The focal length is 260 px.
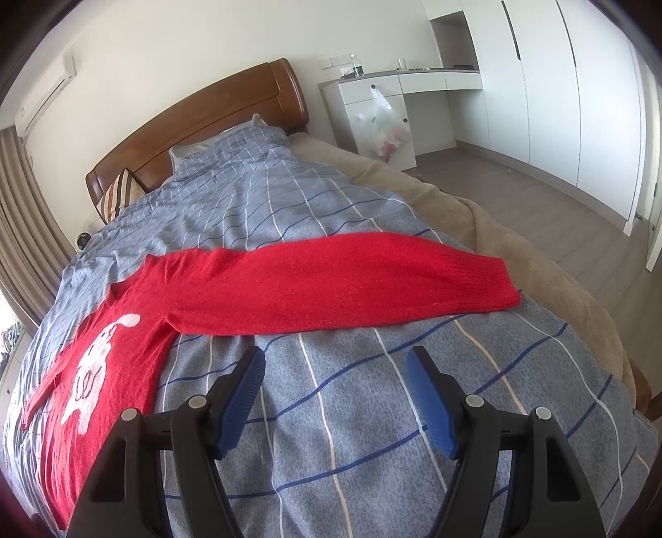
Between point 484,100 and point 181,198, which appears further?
point 484,100

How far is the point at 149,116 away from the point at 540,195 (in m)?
2.714

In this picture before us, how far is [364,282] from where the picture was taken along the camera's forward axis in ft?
0.623

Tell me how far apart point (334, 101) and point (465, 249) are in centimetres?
165.2

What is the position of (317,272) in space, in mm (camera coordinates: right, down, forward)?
(-15, -11, 221)

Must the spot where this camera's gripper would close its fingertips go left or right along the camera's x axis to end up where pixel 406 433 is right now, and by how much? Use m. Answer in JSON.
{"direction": "right", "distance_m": 0.034}

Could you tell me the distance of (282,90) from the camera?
1.329 m

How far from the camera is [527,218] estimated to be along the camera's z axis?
101.3 cm

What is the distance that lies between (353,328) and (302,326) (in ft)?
0.124

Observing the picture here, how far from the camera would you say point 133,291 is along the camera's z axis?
341 millimetres

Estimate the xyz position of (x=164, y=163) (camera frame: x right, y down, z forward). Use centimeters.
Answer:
(-119.3, -85.3, 134.7)

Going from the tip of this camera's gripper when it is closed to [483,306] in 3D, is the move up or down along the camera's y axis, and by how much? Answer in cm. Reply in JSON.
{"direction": "up", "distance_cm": 2.2}

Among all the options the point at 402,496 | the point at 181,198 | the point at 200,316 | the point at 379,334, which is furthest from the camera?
the point at 181,198

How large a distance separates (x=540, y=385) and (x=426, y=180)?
5.696ft

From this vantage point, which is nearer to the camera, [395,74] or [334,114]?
[395,74]

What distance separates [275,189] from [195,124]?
154.0 cm

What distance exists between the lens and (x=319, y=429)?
0.415ft

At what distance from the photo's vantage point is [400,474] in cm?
9.1

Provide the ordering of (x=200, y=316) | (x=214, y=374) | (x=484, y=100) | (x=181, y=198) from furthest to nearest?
(x=484, y=100), (x=181, y=198), (x=200, y=316), (x=214, y=374)

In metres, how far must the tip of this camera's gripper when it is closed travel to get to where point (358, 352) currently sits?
0.022

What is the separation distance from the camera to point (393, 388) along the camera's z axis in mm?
123

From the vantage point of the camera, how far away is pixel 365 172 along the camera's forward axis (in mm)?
498

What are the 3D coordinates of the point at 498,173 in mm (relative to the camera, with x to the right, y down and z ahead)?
(1198, -816, 1451)

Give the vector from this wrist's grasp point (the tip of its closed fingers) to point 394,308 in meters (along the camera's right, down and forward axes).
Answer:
(0.038, -0.021, 0.036)

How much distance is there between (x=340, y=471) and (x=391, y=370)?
0.201 ft

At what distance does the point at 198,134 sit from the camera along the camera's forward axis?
1.325 m

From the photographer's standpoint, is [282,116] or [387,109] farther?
[282,116]
